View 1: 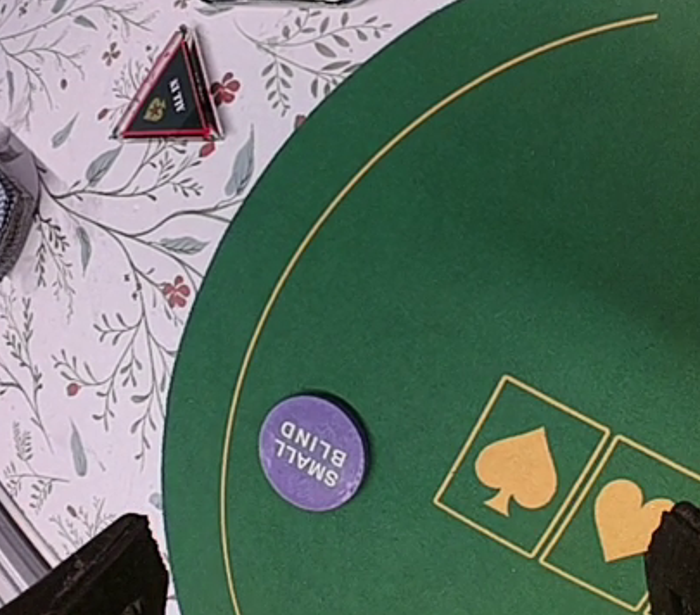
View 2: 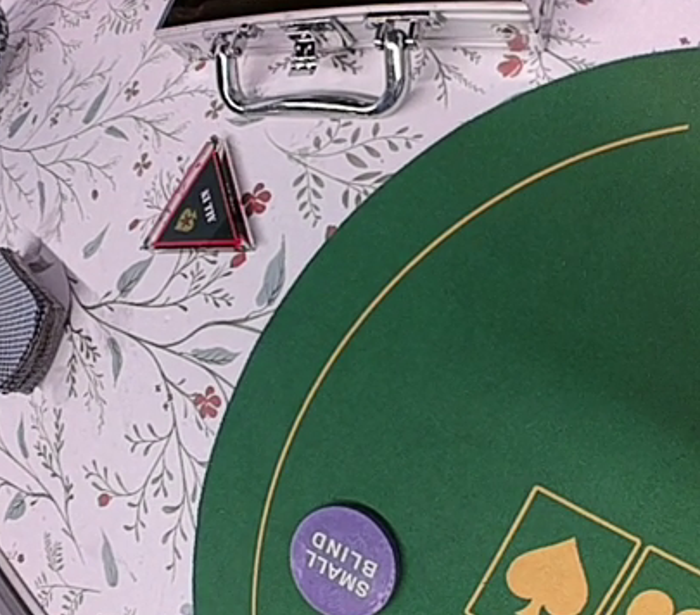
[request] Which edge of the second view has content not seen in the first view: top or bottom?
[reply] top
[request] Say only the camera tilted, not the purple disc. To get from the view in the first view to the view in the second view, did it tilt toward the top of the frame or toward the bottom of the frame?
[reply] toward the top of the frame
